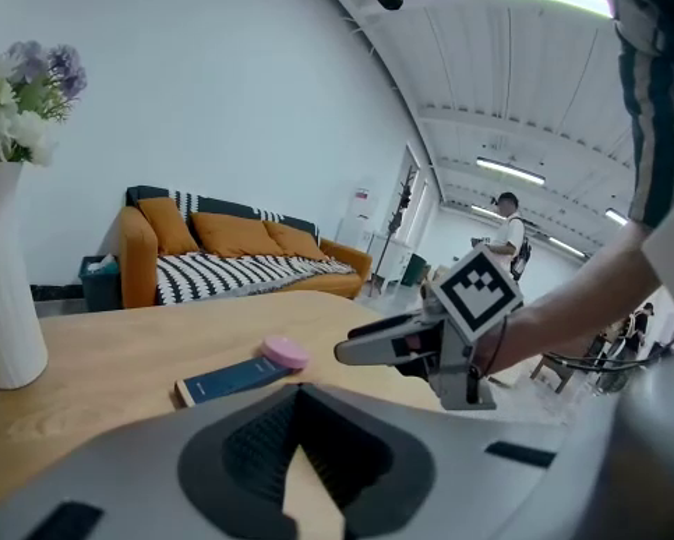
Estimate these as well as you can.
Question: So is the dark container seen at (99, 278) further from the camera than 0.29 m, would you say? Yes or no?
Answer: Yes

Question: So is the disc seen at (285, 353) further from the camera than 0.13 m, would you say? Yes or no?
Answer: Yes

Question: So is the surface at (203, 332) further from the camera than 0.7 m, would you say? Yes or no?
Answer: No

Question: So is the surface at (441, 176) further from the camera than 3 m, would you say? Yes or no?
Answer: Yes

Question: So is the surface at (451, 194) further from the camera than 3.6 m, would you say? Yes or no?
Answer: Yes

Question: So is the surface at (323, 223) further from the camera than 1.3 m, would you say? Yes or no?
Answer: Yes

